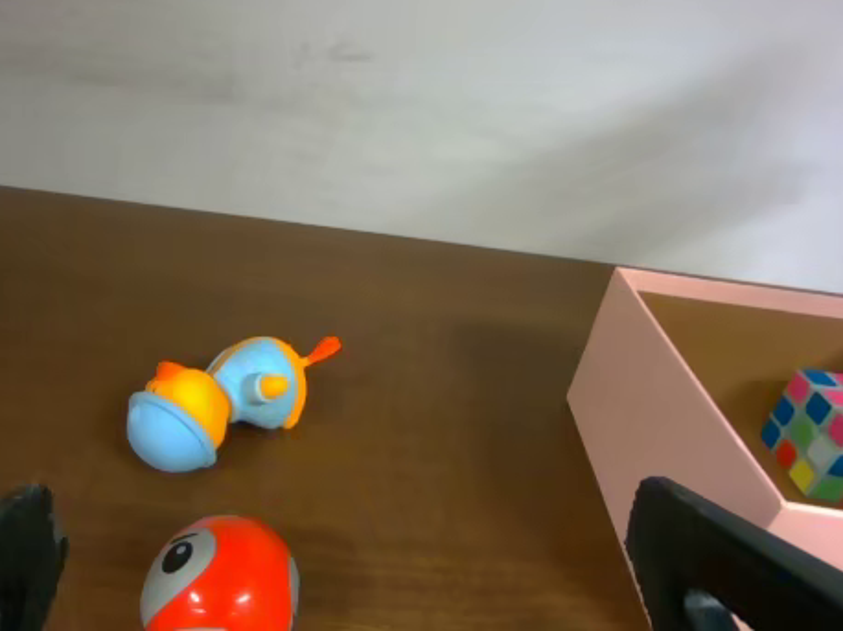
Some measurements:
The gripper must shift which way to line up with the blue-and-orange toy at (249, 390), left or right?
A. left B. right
A

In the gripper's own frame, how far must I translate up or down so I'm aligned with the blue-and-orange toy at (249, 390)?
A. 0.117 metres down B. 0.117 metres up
A

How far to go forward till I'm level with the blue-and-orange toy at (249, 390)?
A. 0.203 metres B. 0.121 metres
A

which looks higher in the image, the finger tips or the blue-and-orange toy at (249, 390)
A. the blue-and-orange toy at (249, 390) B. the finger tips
A

